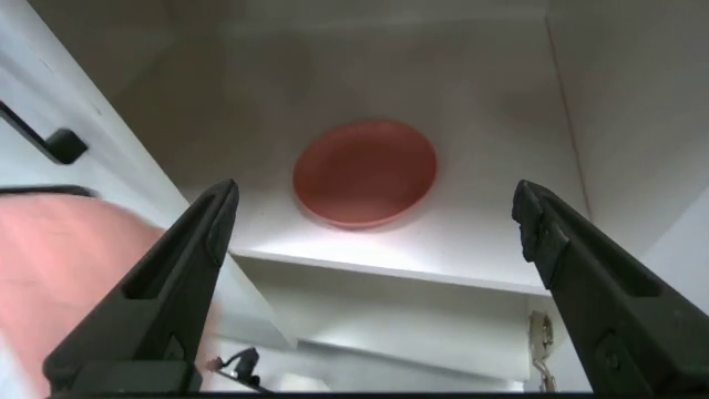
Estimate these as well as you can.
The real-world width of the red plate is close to 5.9 in.
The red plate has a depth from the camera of 15.8 in.
